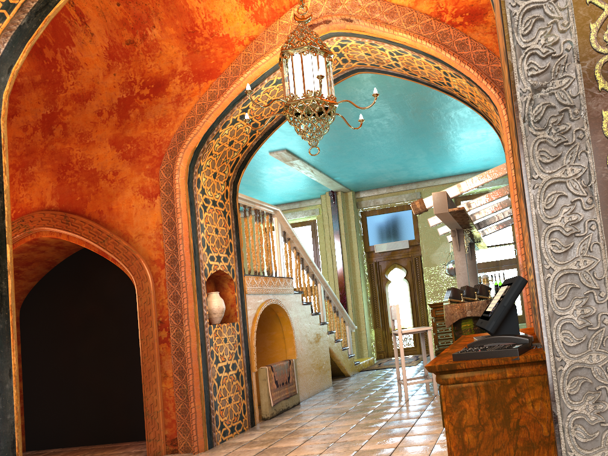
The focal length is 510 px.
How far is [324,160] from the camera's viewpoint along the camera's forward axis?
10.8 metres

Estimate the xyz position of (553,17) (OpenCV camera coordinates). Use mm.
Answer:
(882, -775, 1776)

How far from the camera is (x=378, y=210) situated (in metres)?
13.6

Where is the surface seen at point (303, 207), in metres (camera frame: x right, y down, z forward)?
(-0.01, -0.55, 14.26)

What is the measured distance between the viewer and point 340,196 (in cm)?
1332

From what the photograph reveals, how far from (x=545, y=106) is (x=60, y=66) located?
6552 mm

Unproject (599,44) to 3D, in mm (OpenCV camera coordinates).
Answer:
(1089, -702, 1797)

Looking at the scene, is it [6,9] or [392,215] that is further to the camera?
[392,215]

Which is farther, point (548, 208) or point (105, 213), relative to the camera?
point (105, 213)

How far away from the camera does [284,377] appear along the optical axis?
761 cm

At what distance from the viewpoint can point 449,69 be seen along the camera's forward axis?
5.47 m

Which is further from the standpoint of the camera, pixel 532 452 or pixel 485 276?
pixel 485 276

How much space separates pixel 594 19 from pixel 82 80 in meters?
6.35

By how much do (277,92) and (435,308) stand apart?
732 cm

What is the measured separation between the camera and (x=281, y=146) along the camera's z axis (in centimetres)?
982

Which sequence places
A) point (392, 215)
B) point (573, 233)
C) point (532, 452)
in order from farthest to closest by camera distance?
point (392, 215) → point (532, 452) → point (573, 233)

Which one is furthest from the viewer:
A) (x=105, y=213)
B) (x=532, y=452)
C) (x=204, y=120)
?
(x=105, y=213)

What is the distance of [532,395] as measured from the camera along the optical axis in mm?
1804

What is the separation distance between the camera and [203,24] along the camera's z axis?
20.6 feet

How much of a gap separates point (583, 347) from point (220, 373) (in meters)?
5.25

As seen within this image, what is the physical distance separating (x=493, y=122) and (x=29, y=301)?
259 inches

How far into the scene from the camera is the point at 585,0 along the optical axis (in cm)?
183

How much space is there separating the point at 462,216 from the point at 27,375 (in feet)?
20.3
